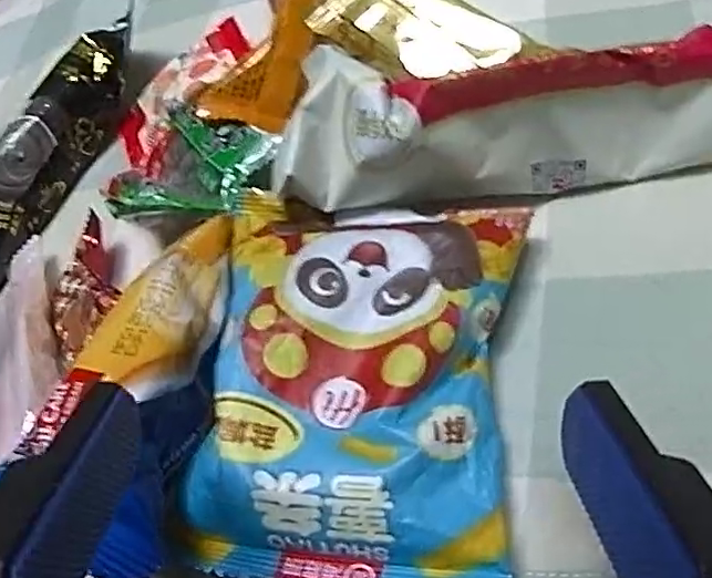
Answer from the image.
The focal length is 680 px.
Compute the depth of point (604, 507) in camera coordinates. [millimeters]
89 millimetres

Is the gap between the camera and point (513, 534) smaller than 58 millimetres?
No

Which is the far one, point (578, 509) or point (363, 195)?
Point (363, 195)

For my depth test, please say which of point (111, 443) and point (567, 131) is the farther object.
Point (567, 131)

Need depth of point (423, 264) from the camera. [millimeters]
156 millimetres

In the actual world, point (423, 264) is how far from point (604, 507)? [millimeters]
79 millimetres

